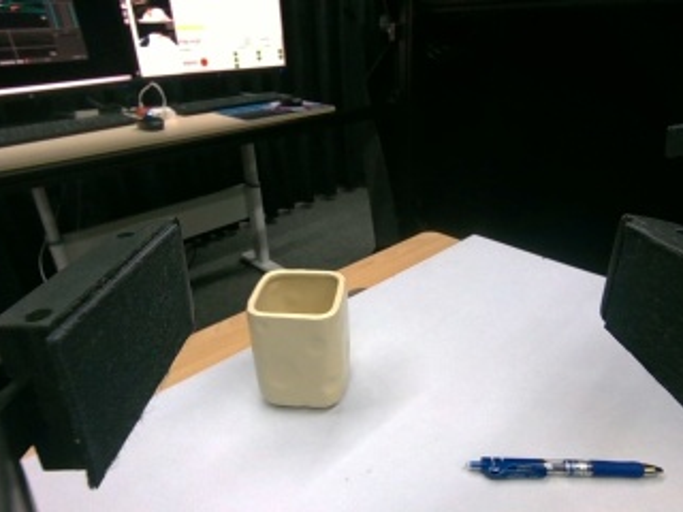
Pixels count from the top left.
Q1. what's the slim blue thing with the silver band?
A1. It's a pen.

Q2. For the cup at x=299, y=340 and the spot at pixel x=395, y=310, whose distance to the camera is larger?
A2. spot at pixel x=395, y=310

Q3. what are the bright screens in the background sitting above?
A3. They're above a desk with a light wooden top.

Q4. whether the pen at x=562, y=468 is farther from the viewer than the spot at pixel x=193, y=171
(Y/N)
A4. N

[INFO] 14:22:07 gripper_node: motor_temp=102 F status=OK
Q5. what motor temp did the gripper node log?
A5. The gripper node logged a motor temp of 102 F.

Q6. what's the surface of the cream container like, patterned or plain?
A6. plain, slightly dimpled

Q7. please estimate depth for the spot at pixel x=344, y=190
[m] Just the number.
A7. 2.99

